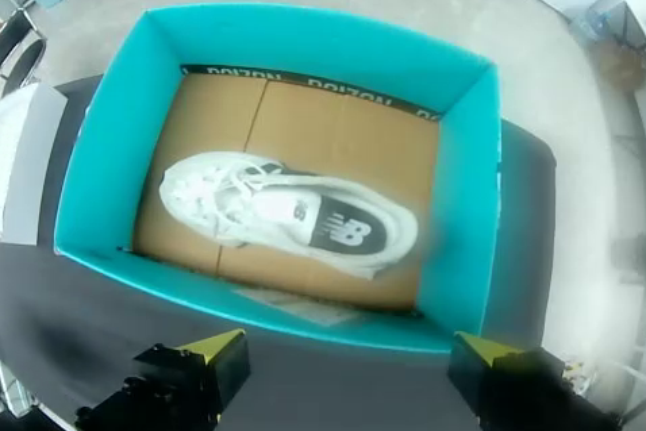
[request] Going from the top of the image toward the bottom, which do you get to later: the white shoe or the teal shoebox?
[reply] The white shoe
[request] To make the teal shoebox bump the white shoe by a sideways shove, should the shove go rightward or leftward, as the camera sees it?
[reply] Leftward
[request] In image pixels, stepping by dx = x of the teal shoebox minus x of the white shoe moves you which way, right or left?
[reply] Right
